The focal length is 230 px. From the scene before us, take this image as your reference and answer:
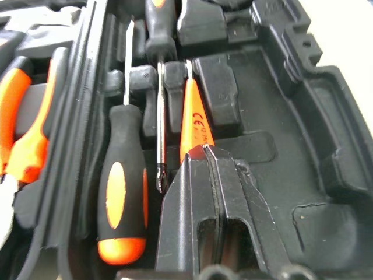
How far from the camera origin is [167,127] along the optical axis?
0.131m

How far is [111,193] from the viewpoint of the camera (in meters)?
0.107

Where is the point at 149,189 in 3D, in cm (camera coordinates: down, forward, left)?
(2.6, 12.2, 2.0)

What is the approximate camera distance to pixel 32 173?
0.124 meters

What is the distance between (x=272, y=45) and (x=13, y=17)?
0.726 feet

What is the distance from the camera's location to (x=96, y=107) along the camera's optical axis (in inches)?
5.43

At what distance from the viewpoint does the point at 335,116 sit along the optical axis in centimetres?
11.1

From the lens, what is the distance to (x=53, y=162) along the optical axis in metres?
0.118

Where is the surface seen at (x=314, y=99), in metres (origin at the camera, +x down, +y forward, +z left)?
(-0.022, 0.122, -0.068)

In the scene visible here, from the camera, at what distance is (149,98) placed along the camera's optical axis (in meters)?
0.140

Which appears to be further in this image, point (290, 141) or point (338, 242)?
point (290, 141)

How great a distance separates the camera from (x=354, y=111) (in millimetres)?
107

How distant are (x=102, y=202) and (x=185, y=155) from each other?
5.1 centimetres

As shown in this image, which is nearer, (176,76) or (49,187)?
(49,187)

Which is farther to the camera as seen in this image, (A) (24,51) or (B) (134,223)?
(A) (24,51)

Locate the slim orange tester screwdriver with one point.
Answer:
[196, 113]

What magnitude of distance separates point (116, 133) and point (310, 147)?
106mm
